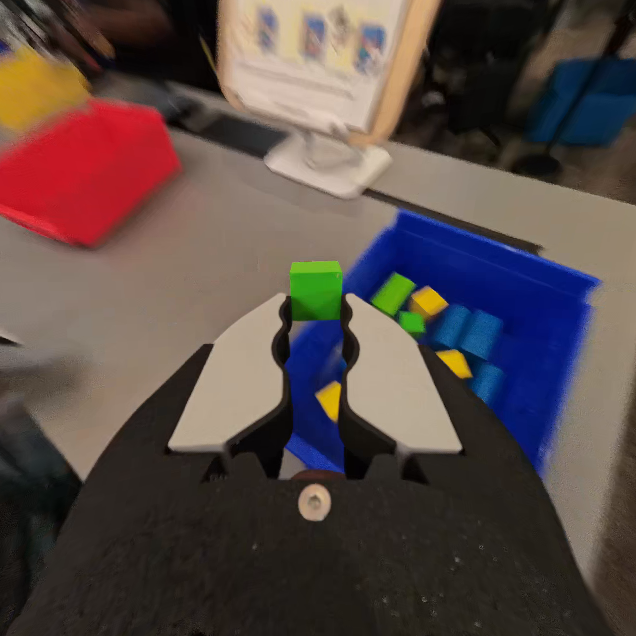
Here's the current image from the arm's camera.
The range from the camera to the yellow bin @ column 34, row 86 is 84.9 cm.
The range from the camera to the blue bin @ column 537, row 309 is 31.0 cm.
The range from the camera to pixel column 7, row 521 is 35.5 cm.
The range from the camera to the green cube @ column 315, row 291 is 13.0 cm.
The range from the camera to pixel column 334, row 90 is 37.0 cm.
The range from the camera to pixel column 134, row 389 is 35.0 cm.
